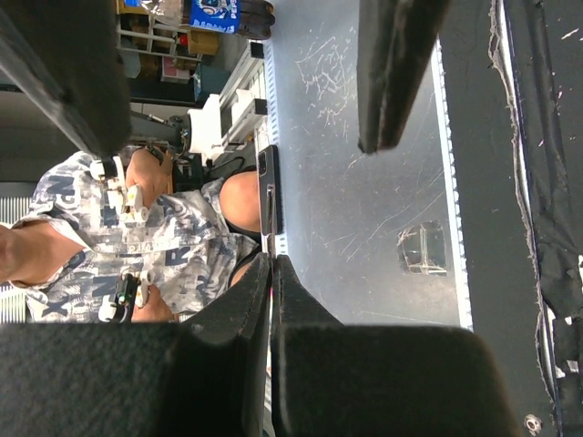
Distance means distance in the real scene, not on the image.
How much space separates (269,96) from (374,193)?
0.357 metres

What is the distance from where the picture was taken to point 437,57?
0.297 meters

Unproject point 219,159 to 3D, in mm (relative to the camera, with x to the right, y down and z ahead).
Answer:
(-185, -152, 949)

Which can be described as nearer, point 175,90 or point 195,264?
point 195,264

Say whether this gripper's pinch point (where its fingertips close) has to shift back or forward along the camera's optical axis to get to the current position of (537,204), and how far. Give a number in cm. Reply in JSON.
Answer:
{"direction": "forward", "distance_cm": 7.9}

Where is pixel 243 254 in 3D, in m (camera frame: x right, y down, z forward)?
(-0.133, 0.112, 1.043)

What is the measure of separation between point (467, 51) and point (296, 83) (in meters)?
0.311

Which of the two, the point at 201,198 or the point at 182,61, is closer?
the point at 201,198

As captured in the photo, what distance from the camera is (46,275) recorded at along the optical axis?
96.5cm

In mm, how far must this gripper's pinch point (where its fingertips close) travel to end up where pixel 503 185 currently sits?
191

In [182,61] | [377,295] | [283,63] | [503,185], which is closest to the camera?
[503,185]

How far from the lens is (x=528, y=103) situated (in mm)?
232

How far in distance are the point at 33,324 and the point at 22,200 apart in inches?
155.60

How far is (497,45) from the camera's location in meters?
0.248

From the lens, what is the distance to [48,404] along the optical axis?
0.029 m

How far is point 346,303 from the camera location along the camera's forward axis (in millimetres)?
435

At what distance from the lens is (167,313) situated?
1.056 m

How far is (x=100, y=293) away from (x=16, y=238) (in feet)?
0.832

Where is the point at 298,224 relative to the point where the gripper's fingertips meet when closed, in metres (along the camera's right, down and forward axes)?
(0.021, -0.007, 0.406)

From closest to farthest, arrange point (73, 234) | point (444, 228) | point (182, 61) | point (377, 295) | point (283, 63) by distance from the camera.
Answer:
point (444, 228) → point (377, 295) → point (283, 63) → point (73, 234) → point (182, 61)

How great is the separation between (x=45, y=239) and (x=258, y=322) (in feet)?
3.539

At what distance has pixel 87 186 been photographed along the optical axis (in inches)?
38.69

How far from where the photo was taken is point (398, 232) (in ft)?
1.139

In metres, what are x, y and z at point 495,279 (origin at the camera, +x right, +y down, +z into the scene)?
(0.150, 0.046, 0.256)

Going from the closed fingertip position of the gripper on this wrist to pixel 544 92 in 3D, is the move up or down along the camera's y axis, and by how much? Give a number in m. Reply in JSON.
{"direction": "up", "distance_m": 0.098}

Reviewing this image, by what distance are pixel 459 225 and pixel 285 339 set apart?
285 millimetres
